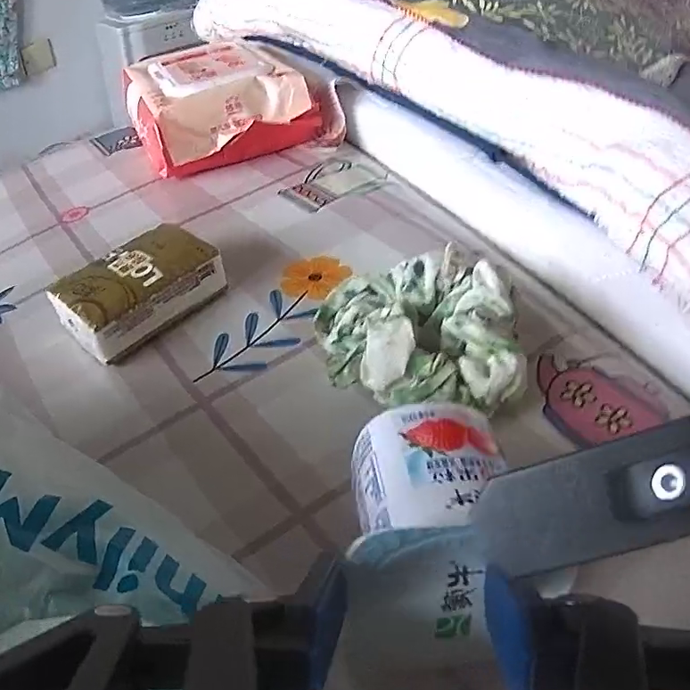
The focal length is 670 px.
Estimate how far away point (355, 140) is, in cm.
45.1
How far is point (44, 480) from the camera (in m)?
0.15
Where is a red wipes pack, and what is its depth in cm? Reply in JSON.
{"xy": [222, 104], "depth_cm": 39.7}
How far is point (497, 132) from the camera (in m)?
0.37
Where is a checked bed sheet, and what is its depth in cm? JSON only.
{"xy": [195, 430], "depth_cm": 26.3}
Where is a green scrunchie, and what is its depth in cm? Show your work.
Position in the image: (423, 332)
Endpoints: (329, 376), (517, 316)
Size in the image = √((517 − 329)² + (376 − 316)²) = 197 px
Physical size ≈ 7.8 cm
Depth = focal length × physical size ÷ size in the image = 670 × 7.8 ÷ 197 = 26.5 cm
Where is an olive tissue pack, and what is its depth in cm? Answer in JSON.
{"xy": [139, 291], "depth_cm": 28.3}
